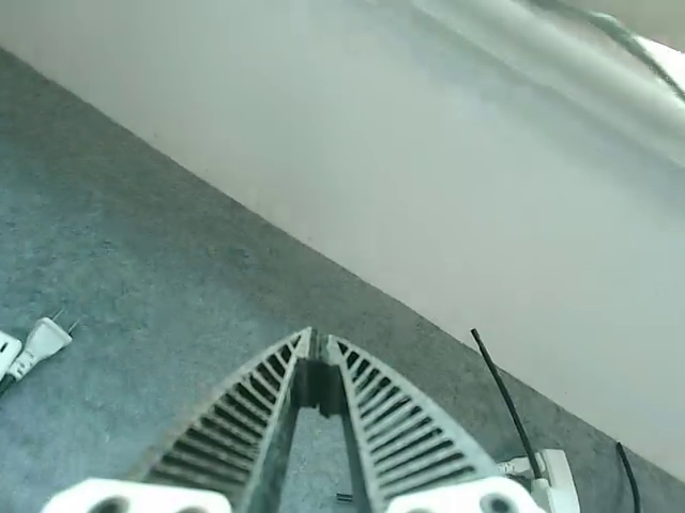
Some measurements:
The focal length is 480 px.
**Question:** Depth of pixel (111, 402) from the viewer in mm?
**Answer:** 318 millimetres

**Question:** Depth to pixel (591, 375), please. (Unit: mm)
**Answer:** 426 millimetres

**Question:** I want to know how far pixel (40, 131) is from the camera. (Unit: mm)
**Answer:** 456 millimetres

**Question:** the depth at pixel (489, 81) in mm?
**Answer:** 316 millimetres

